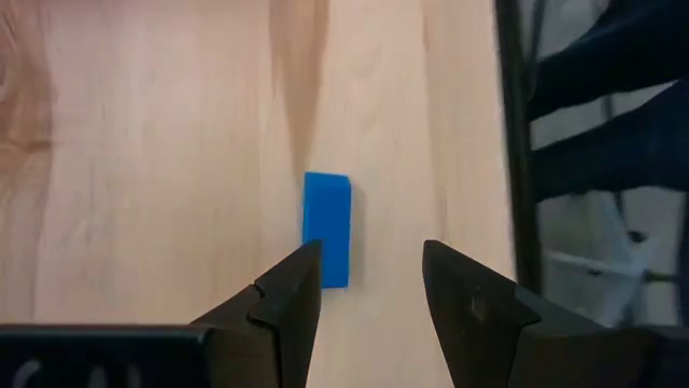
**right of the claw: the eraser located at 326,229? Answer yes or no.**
No.

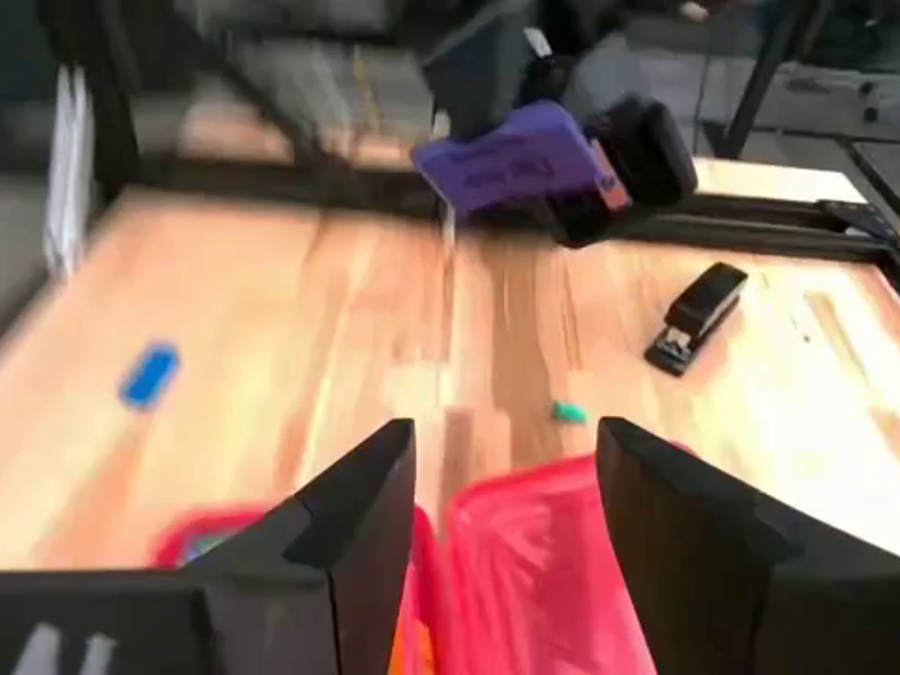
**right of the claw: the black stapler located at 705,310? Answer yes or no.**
Yes.

